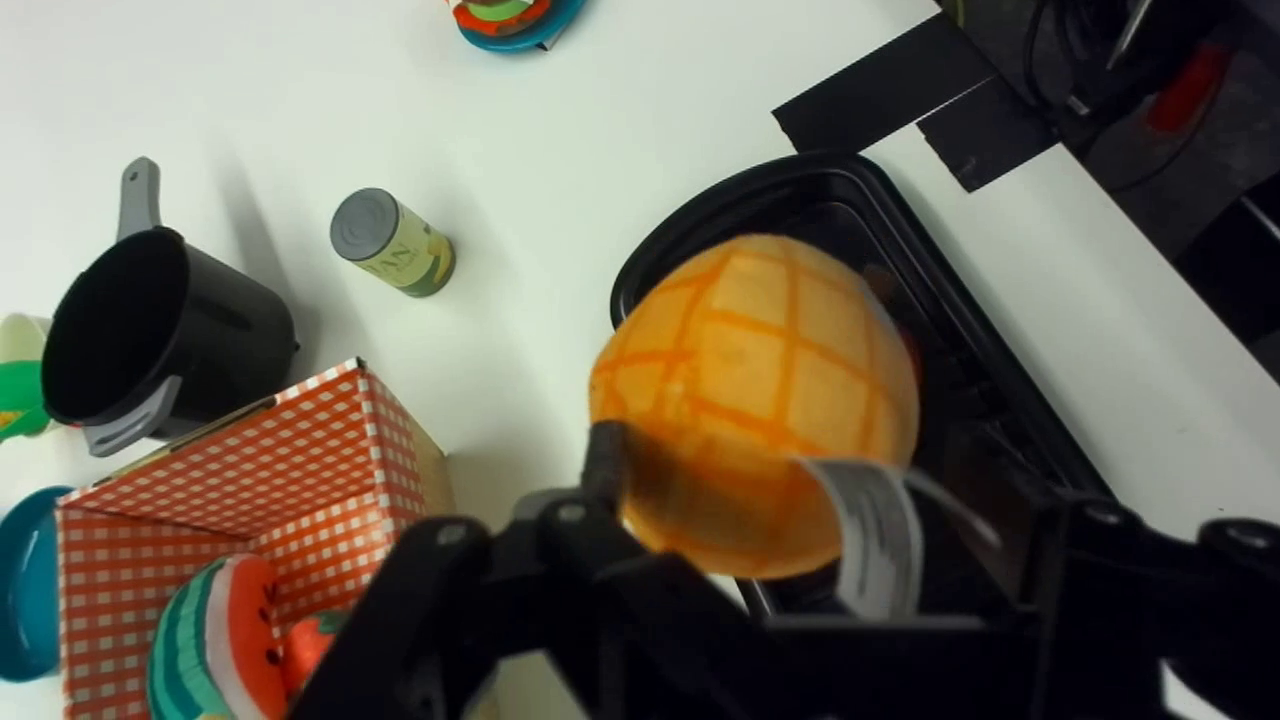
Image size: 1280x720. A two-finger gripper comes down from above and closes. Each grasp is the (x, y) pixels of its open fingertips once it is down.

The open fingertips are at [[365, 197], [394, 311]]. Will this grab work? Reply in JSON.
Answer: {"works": true}

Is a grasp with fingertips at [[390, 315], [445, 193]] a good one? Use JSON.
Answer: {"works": true}

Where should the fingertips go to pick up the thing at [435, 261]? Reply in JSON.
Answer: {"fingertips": [[364, 291], [427, 199]]}

